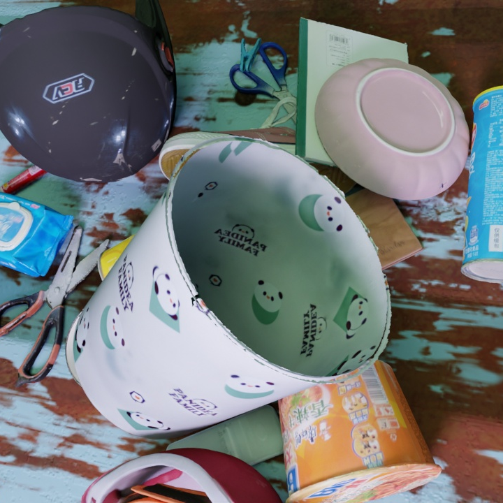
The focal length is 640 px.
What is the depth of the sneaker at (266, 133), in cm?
78.2
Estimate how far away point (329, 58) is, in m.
0.769
